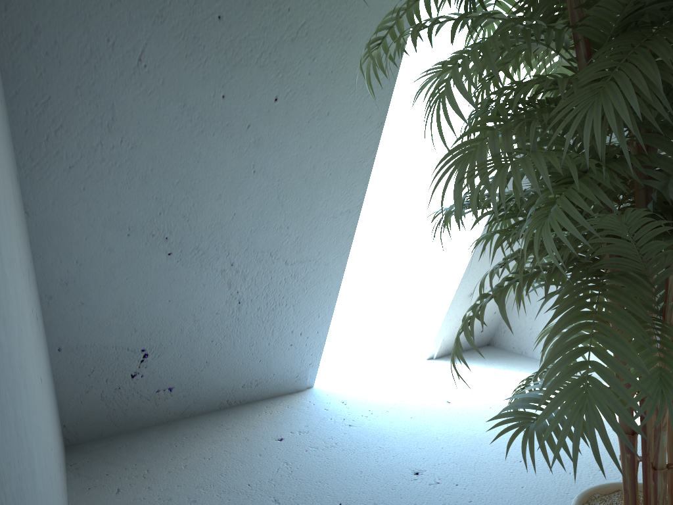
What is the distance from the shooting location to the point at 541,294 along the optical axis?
2.93 m

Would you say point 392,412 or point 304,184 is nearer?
point 304,184

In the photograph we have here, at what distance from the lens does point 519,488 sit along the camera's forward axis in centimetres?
177

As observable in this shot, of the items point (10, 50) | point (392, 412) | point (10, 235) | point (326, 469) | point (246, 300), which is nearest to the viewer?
point (10, 235)

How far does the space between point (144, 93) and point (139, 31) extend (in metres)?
0.17

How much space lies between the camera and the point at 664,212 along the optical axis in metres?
1.02

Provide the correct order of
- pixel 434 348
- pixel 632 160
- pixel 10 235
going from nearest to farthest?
1. pixel 632 160
2. pixel 10 235
3. pixel 434 348

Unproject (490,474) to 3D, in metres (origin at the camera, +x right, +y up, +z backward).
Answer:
(0.50, -0.71, -1.87)

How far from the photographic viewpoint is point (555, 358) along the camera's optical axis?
3.00 feet

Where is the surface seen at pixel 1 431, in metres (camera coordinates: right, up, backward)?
(-0.33, -0.18, -0.58)

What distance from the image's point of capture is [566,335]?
3.07 feet

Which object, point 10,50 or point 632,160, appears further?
point 10,50

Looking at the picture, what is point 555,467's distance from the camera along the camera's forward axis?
6.17 feet

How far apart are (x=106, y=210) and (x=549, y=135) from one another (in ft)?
4.30

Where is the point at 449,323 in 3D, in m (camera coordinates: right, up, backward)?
(0.58, -0.37, -3.01)

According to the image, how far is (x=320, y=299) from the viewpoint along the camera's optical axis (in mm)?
2450

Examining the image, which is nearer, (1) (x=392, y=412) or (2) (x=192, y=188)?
(2) (x=192, y=188)

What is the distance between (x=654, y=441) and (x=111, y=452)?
1.97 metres

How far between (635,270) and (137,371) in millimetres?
1868

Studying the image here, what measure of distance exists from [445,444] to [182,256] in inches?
45.4

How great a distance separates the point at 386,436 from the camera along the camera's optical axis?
2224mm

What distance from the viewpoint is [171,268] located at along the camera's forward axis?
201 centimetres

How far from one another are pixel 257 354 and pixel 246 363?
0.22 feet
